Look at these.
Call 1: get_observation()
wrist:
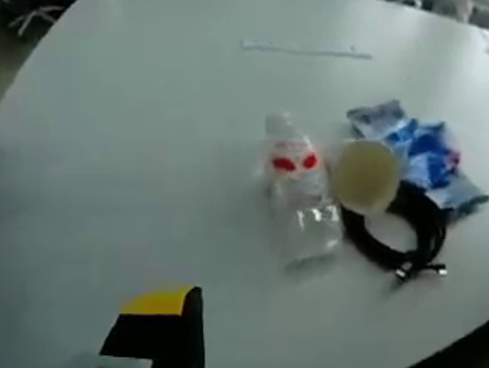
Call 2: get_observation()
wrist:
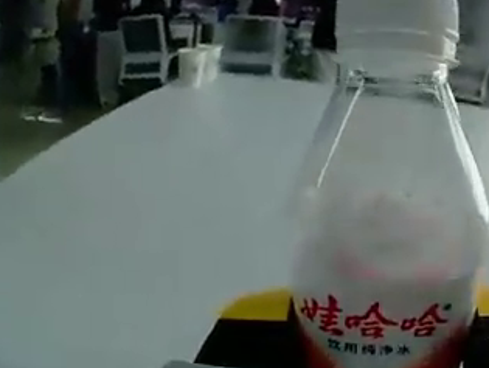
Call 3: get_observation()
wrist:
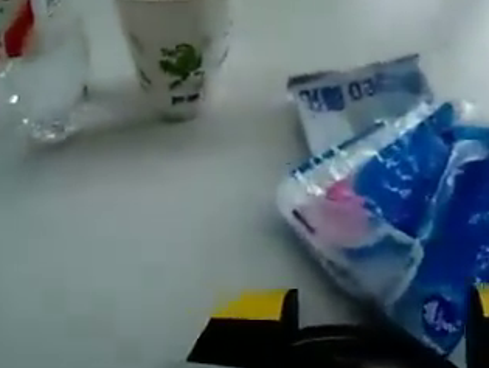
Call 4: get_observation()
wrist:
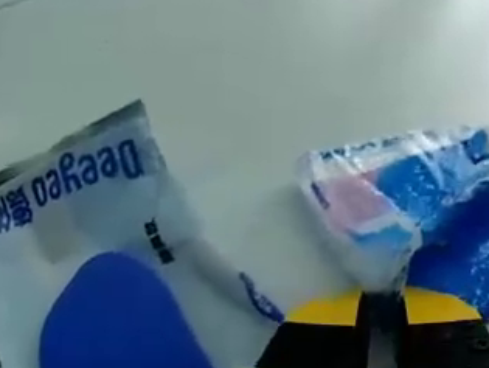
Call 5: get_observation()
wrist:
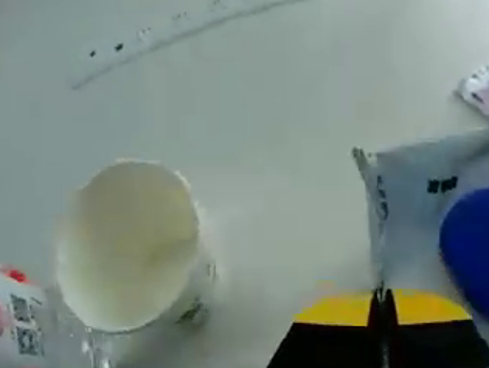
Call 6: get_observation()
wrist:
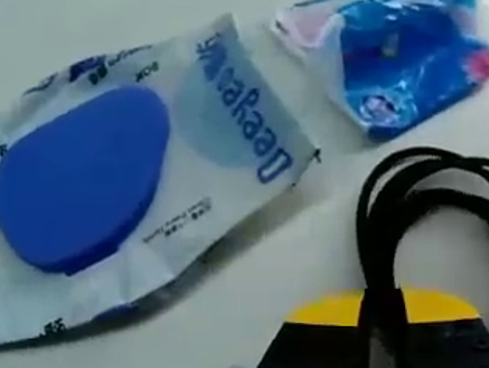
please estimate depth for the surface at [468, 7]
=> 15.7 cm.
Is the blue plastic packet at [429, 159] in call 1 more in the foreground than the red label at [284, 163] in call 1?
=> No.
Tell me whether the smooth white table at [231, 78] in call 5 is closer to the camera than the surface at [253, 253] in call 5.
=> No.
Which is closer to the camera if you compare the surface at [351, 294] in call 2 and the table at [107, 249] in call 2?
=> The surface at [351, 294] in call 2.
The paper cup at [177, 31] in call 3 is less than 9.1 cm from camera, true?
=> No.
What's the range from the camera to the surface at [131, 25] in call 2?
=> 234.1 cm.
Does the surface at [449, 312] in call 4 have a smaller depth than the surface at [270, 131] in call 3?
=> Yes.
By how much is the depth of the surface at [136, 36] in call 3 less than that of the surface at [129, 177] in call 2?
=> 21.4 cm.
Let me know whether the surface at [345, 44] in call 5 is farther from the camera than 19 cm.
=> Yes.
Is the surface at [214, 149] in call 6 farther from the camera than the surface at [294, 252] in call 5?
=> No.
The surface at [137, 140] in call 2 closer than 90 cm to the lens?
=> Yes.
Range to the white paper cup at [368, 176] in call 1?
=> 29.2 cm.
